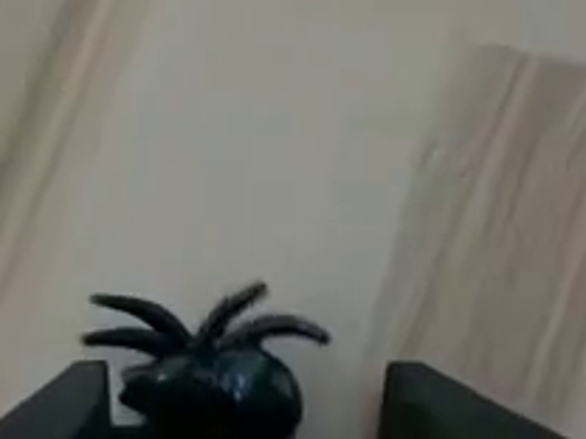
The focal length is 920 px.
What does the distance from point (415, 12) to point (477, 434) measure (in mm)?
69

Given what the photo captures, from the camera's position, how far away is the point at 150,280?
0.390 feet

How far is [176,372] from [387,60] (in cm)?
5.4

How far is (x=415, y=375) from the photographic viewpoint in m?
0.104

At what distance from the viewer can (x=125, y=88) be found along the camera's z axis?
0.131m

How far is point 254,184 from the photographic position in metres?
0.124

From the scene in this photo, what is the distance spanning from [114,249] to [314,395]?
3.3cm

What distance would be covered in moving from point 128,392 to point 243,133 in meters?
0.040

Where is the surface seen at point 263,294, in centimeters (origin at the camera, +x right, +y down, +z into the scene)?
(-0.4, 1.0, 11.8)

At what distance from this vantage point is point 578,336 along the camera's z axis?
0.116 meters

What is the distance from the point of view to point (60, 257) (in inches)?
4.72

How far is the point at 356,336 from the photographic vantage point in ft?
0.381

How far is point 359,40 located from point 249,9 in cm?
1.7

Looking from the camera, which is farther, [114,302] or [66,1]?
[66,1]

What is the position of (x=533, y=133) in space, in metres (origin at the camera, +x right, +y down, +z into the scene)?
(0.031, -0.011, 0.128)

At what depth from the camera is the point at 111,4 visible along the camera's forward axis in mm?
137

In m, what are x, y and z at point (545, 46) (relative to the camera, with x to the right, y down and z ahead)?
(0.034, -0.024, 0.133)

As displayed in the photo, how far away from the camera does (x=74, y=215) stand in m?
0.122

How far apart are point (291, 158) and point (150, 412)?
40 mm
